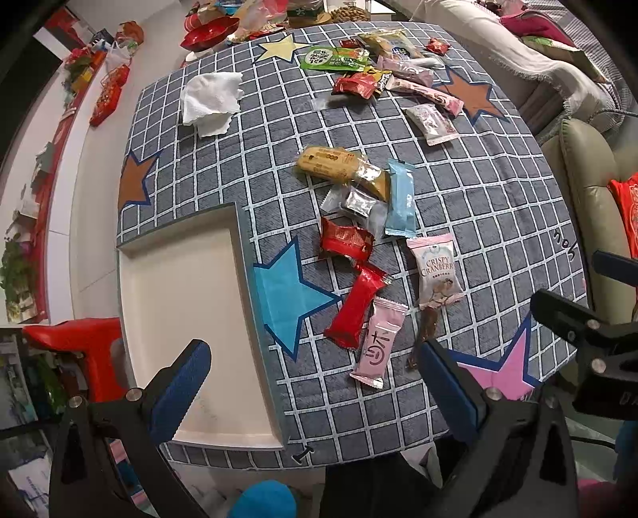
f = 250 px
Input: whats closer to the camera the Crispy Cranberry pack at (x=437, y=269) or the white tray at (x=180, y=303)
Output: The Crispy Cranberry pack
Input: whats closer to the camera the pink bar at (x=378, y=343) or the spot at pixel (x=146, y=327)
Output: The pink bar at (x=378, y=343)
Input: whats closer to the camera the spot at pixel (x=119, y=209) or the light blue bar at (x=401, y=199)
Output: The light blue bar at (x=401, y=199)
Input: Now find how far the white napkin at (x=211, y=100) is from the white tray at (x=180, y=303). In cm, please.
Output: 30.8 cm
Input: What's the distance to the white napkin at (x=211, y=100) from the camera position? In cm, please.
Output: 28.5 cm
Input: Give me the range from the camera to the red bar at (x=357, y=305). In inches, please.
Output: 10.2 in
